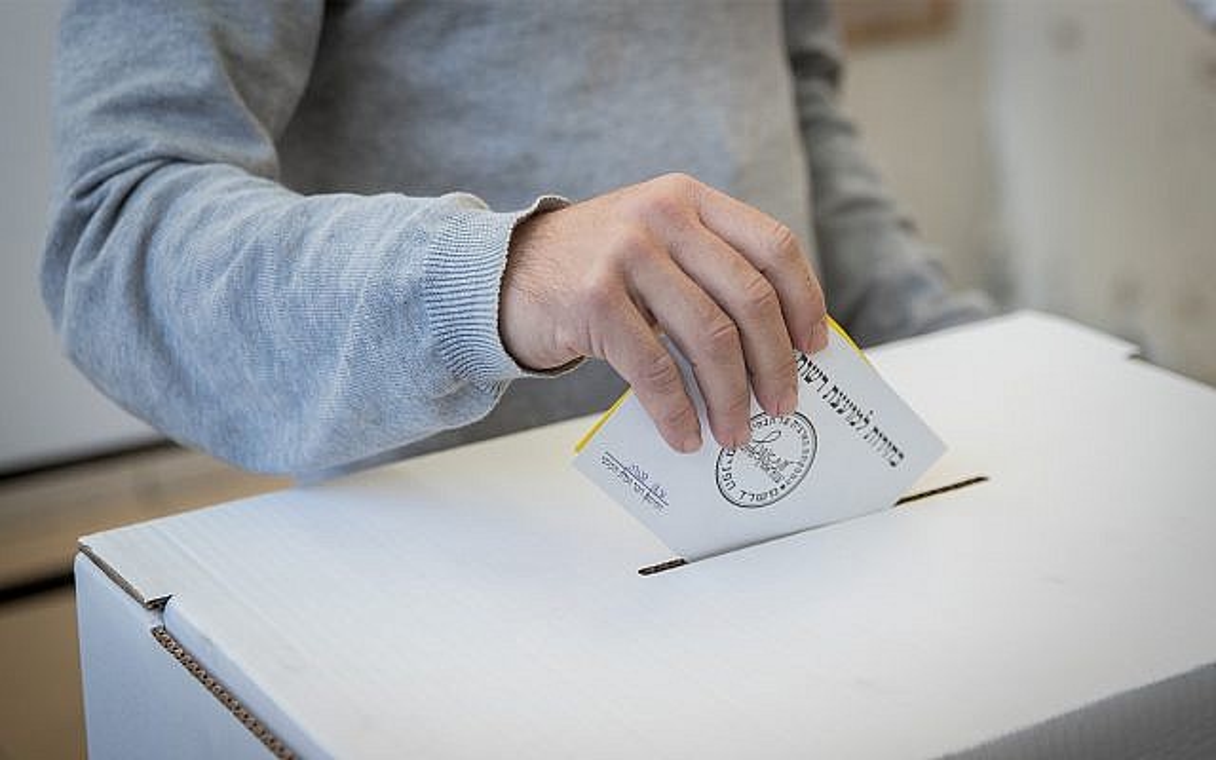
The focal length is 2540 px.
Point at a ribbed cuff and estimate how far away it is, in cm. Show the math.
Location: (475, 291)
Edges: (466, 379), (483, 209)
Span in the image = sqrt((483 - 466)^2 + (379 - 209)^2) = 171 px
Real span: about 7.7 cm
Distance = focal length * real span / span in the image = 2540 * 7.7 / 171 = 114.4 cm
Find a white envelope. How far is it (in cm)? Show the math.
Location: (772, 468)
Edges: (605, 491), (928, 430)
Span in the image = sqrt((928 - 605)^2 + (491 - 430)^2) = 329 px
Real span: about 15.6 cm
Distance = focal length * real span / span in the image = 2540 * 15.6 / 329 = 120.4 cm
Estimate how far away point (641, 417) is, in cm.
116.1
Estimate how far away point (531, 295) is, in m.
1.144
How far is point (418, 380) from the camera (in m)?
1.186
